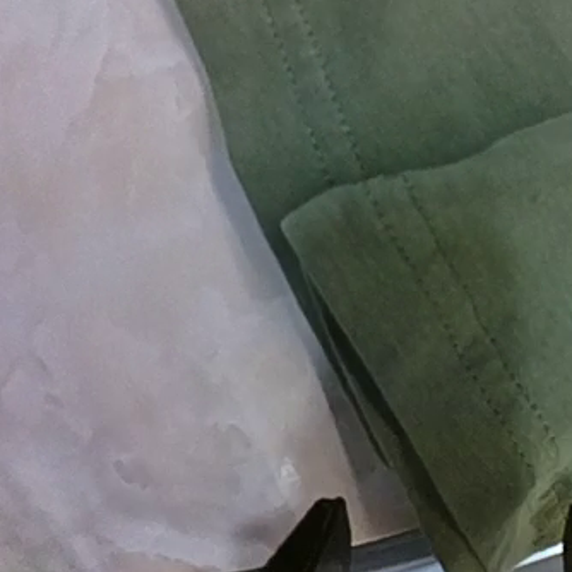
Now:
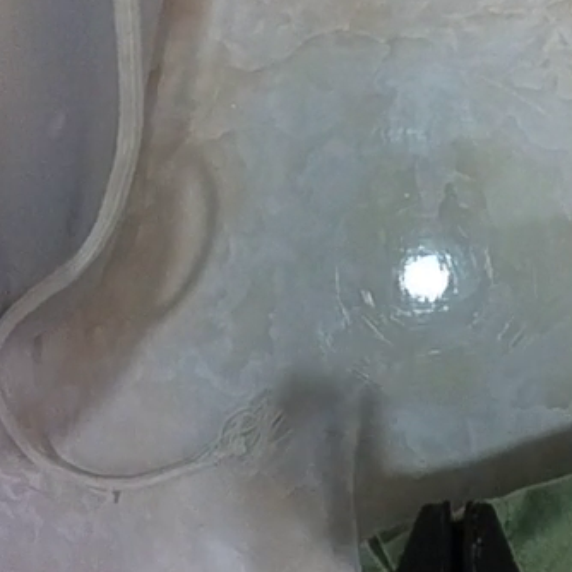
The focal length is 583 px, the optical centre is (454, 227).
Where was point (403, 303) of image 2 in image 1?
out of view
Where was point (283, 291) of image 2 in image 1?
out of view
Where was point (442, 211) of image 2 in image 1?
out of view
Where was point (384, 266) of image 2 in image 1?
out of view
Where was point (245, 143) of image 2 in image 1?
out of view
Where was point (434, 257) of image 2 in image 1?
out of view
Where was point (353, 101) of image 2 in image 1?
out of view
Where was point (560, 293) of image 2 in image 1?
out of view
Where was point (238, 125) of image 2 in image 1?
out of view
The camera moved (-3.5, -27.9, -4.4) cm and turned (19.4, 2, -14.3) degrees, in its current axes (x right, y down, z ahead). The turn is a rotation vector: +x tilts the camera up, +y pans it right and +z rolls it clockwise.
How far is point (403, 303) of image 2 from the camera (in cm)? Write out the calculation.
Same point in image 1: out of view, so can't triangulate
Depth ≈ 20.4 cm
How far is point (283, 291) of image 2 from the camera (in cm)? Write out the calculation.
Same point in image 1: out of view, so can't triangulate
Depth ≈ 20.0 cm
